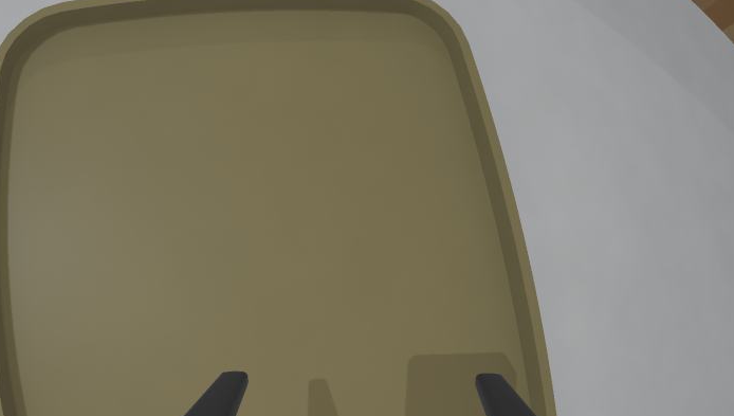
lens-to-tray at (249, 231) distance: 0.189 meters
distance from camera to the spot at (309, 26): 0.226 meters
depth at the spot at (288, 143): 0.205 meters
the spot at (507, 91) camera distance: 0.260 meters
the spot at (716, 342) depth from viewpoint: 0.274 meters
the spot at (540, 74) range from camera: 0.274 meters
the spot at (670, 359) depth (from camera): 0.252 meters
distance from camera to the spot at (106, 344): 0.158 meters
